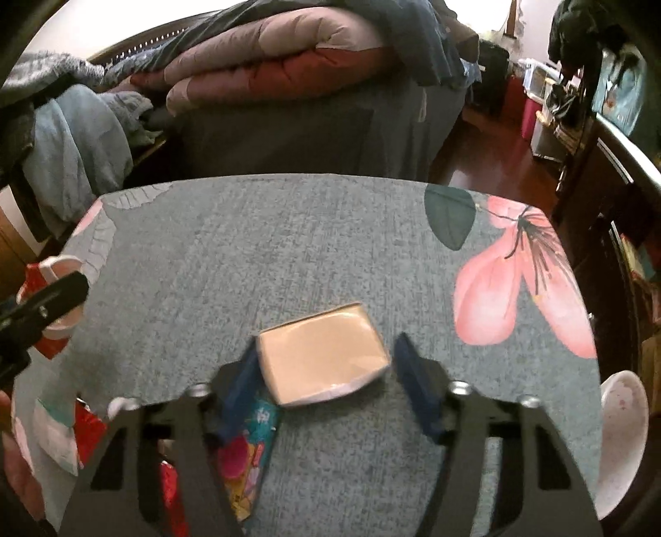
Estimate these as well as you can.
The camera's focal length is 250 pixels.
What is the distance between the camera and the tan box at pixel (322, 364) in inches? 4.0
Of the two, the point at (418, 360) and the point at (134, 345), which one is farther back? point at (134, 345)
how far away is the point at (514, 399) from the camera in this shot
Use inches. 3.8
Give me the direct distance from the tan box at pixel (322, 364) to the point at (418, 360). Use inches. 1.5
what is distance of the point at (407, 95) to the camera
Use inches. 12.4
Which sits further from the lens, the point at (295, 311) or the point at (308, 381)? point at (295, 311)
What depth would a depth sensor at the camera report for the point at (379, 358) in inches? 4.0
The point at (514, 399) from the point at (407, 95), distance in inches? 16.2
